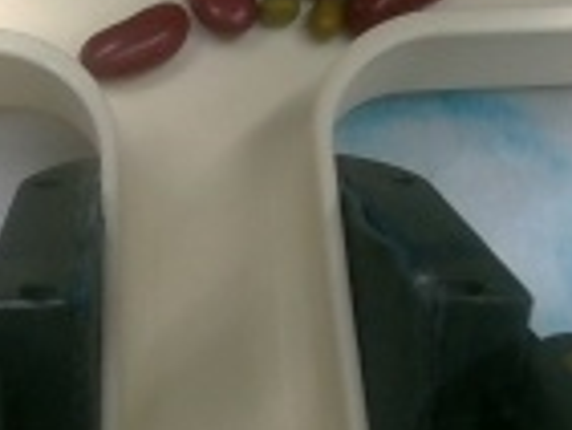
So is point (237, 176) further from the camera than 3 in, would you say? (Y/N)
Y

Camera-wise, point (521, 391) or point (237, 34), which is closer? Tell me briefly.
Should be point (521, 391).

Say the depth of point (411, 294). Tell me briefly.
3 in or so.

